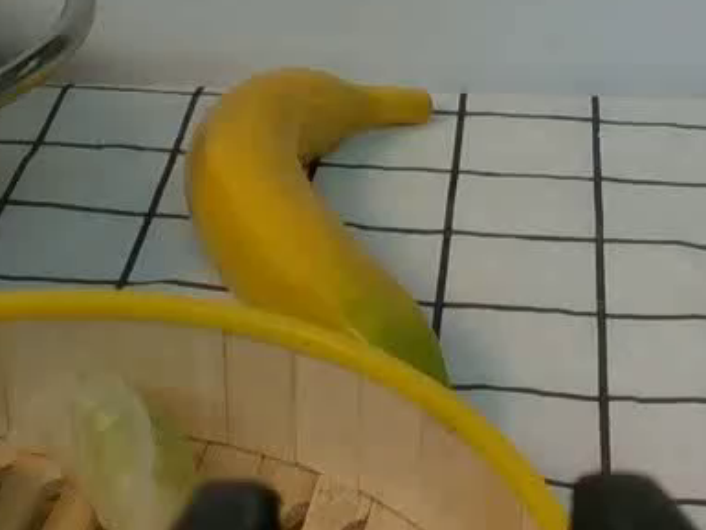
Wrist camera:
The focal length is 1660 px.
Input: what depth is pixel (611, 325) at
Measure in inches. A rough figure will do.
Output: 19
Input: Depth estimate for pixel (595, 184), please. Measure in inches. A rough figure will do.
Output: 22
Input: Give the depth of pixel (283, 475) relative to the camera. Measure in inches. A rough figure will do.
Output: 15
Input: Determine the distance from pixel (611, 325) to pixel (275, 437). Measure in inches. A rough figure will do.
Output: 5
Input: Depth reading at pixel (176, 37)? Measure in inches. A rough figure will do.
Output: 24
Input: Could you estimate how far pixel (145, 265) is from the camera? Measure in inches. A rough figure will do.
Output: 20
